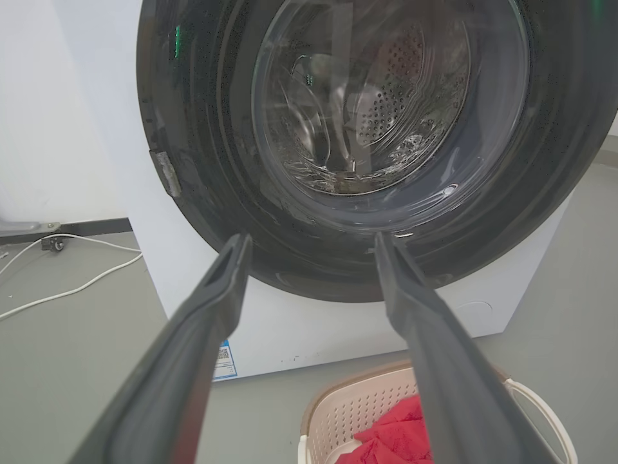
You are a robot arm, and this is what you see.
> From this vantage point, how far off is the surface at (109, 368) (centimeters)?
around 65.9 centimeters
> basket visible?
yep
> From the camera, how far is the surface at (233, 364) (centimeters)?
around 55.8 centimeters
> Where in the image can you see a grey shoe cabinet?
not visible
